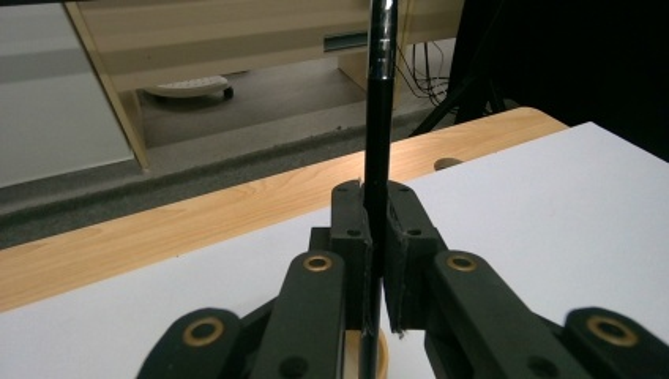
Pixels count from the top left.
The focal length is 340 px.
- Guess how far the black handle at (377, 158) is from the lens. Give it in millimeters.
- 90 mm
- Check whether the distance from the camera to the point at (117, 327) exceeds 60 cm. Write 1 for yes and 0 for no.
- 0
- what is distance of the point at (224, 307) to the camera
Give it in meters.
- 0.281 m
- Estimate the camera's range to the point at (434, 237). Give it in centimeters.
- 7.9 cm
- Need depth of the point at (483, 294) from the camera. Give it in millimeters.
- 62 mm
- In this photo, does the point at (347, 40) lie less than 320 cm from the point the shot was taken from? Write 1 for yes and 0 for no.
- 1
